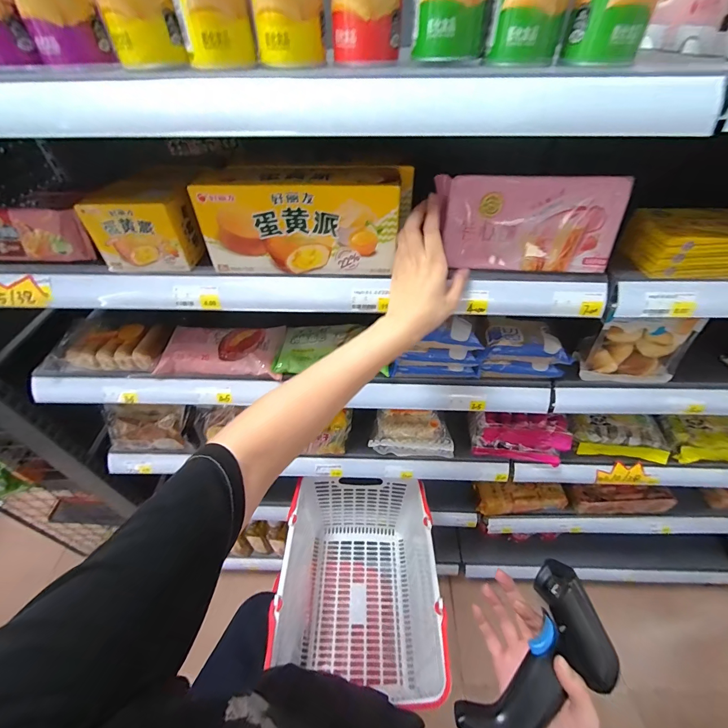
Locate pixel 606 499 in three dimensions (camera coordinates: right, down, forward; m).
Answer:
(0.623, 0.349, 0.912)

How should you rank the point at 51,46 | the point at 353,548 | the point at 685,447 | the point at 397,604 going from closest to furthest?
1. the point at 51,46
2. the point at 685,447
3. the point at 397,604
4. the point at 353,548

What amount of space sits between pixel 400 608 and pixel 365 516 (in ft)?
0.72

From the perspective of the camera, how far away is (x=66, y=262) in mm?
473

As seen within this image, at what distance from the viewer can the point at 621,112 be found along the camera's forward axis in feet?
0.99

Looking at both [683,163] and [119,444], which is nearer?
[683,163]

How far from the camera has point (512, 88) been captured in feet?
0.94

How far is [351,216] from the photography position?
397mm

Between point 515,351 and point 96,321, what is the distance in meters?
0.73

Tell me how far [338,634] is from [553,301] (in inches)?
32.76

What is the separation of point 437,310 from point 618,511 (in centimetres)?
89.5

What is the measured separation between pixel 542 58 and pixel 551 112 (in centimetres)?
7.8

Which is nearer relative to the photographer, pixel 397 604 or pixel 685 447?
pixel 685 447

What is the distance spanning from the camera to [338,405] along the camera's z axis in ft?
1.16

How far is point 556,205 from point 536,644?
45.7cm

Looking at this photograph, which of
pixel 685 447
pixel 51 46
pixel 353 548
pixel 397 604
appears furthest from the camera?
pixel 353 548

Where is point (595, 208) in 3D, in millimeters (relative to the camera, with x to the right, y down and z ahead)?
(262, -176, 402)

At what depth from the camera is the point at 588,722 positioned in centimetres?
29.5

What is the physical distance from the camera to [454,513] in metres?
0.97

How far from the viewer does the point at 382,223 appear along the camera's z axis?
1.317 feet

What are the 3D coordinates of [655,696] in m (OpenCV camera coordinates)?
(0.954, 1.087, 1.160)

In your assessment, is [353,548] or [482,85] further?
[353,548]

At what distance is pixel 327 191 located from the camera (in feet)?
1.25
